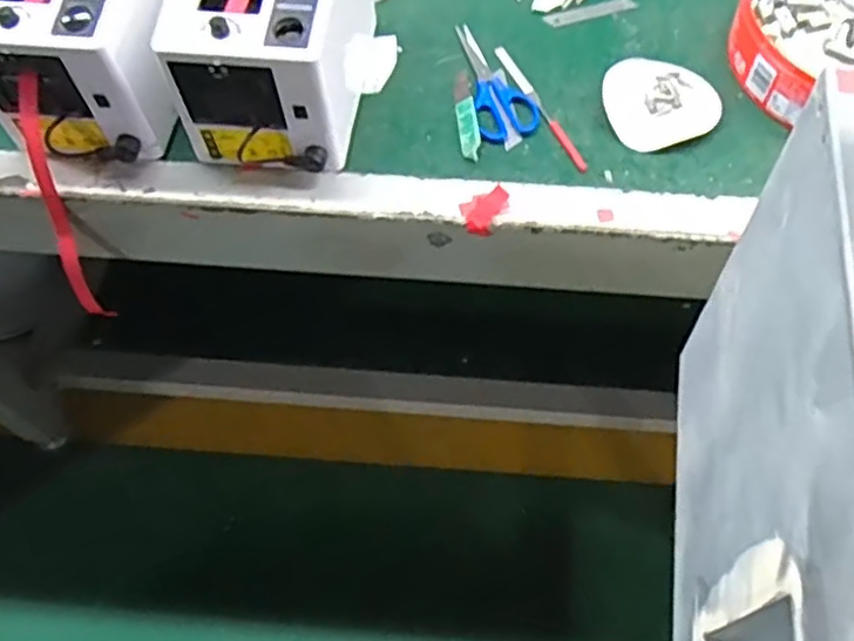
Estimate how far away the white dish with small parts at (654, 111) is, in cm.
75.0
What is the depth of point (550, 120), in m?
0.75
